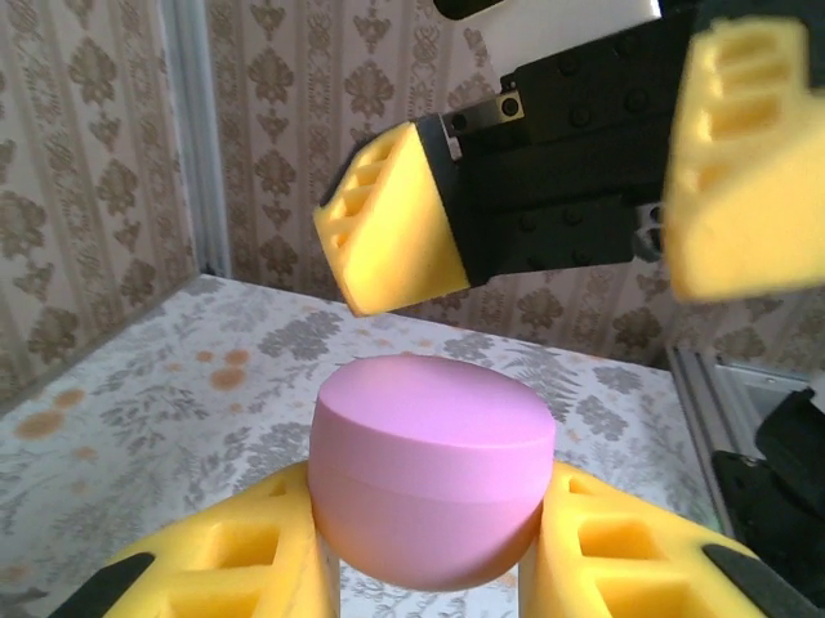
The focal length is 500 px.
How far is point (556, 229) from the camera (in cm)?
16.9
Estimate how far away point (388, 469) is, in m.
0.065
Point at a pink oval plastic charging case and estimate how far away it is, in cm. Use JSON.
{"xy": [431, 449], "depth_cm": 6.3}
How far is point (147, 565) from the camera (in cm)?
5.9
